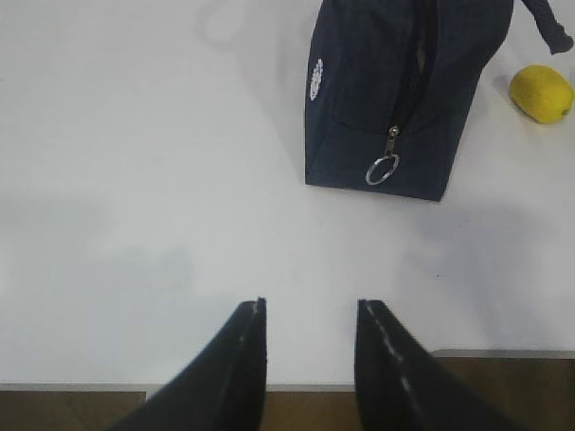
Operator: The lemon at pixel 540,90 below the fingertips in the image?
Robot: No.
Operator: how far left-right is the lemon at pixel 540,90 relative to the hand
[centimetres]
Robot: That's 19.3 centimetres to the right.
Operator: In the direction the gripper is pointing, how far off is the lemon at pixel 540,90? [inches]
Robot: Roughly 12.0 inches.
